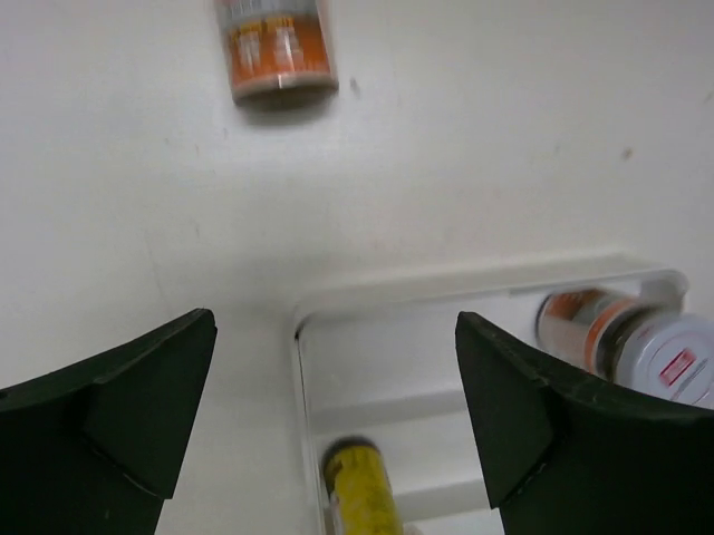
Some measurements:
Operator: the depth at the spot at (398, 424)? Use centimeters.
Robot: ~32.5cm
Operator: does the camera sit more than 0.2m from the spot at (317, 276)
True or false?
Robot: True
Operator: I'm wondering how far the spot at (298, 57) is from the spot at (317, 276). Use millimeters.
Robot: ~139mm
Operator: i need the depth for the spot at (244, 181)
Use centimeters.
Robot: ~28.6cm
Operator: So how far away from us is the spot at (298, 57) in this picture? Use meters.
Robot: ~0.221m
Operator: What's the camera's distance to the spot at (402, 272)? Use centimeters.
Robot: ~31.0cm
